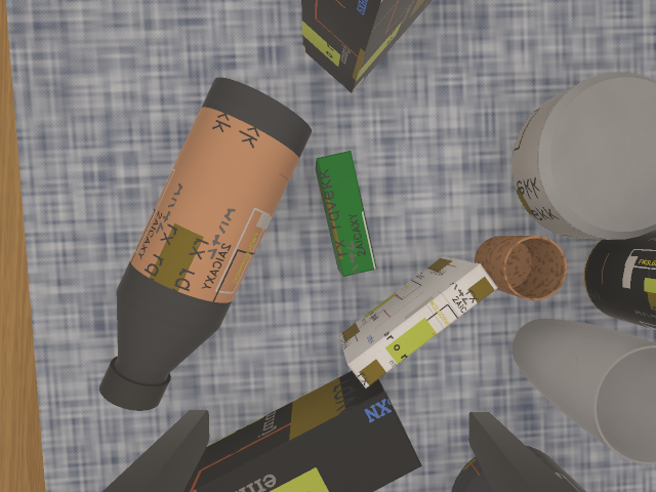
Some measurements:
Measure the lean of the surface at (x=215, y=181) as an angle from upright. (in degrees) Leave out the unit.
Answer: 89
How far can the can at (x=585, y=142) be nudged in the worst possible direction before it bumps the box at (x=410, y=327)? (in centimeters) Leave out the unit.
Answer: 5.3
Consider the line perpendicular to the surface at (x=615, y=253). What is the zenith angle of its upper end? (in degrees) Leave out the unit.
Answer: 90
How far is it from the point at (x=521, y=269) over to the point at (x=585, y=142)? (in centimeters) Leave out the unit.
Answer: 7.3
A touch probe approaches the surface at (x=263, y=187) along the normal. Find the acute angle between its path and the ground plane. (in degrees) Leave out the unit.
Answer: 43
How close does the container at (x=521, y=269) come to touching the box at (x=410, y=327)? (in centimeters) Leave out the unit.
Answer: 1.1
